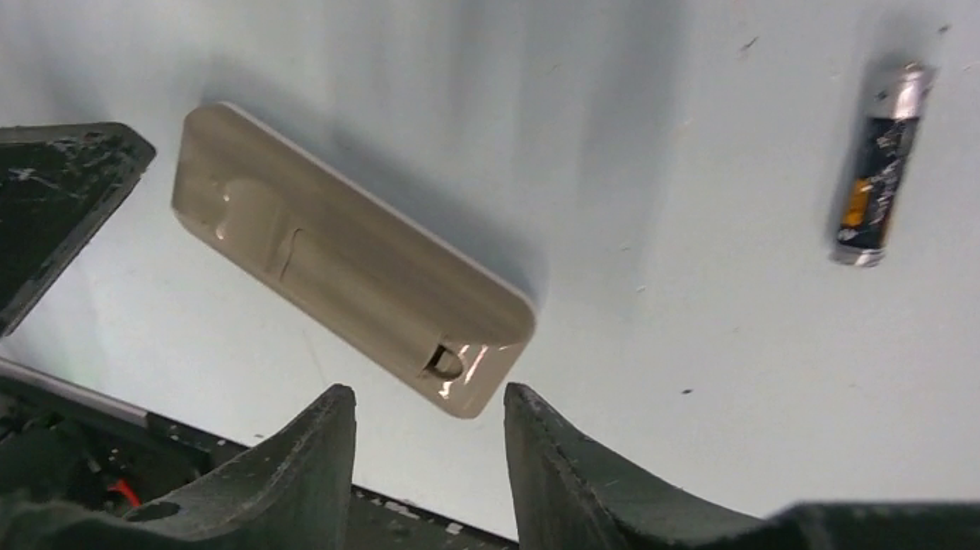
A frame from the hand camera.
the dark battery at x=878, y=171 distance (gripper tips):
0.112 meters
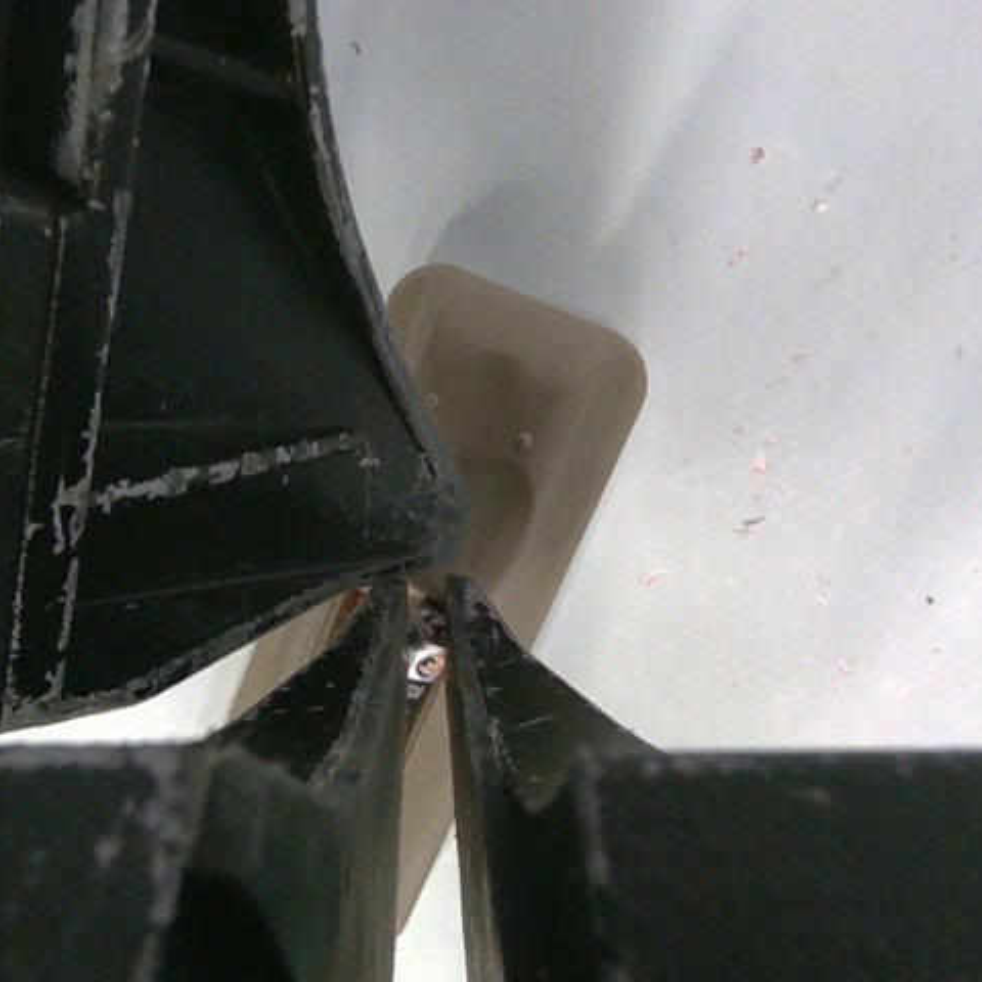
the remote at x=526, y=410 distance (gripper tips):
0.037 meters
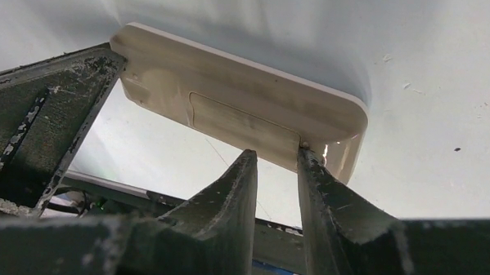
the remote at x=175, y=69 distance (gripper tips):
0.062 meters
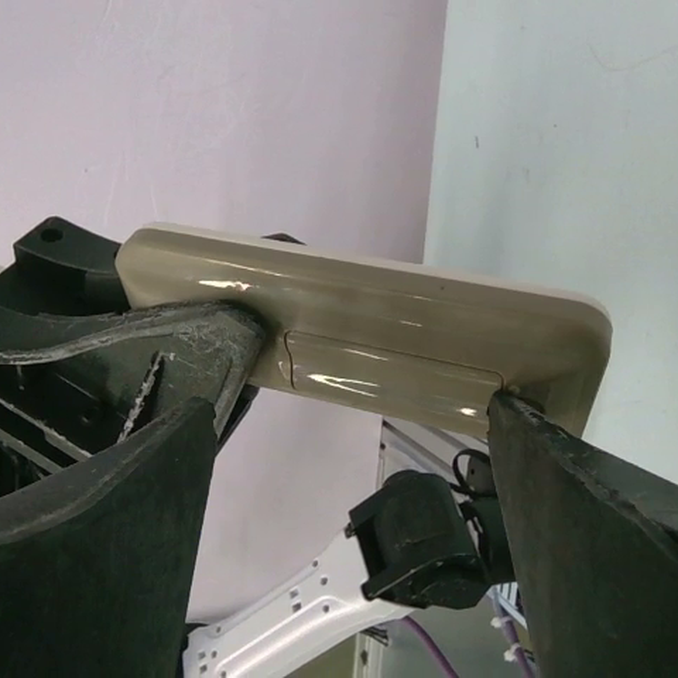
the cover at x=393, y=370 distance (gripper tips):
0.016 meters
